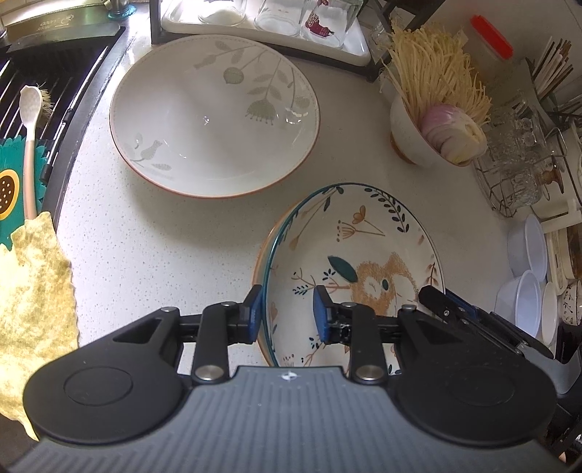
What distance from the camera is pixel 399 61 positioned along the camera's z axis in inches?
8.47

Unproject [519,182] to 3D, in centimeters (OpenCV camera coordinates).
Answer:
(33.9, -6.7, 29.2)

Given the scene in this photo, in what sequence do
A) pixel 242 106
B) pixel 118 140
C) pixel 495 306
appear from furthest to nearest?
pixel 495 306 > pixel 242 106 > pixel 118 140

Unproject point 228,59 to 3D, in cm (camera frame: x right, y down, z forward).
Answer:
(-6.4, -17.5, 23.7)

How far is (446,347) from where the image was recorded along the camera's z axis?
0.211ft

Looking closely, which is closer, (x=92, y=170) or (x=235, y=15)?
(x=92, y=170)

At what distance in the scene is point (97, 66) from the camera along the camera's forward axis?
213mm

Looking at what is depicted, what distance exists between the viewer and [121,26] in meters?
0.228

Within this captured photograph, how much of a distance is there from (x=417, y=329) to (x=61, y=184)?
0.271 meters

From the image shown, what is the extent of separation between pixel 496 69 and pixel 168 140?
1.660 ft

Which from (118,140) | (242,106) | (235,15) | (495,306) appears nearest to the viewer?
(118,140)

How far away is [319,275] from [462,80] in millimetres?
264

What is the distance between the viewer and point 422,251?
223 mm

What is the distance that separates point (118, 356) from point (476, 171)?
1.540ft

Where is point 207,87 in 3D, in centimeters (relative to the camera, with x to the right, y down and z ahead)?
(-8.2, -13.9, 23.5)

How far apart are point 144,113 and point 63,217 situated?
0.376 feet

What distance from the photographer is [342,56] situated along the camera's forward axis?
28.9 centimetres

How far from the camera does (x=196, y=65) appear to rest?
228 millimetres

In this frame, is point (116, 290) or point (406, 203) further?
point (406, 203)

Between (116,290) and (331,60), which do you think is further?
(331,60)

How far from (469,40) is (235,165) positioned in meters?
0.418

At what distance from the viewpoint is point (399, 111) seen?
241mm

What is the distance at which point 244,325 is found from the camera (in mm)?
95
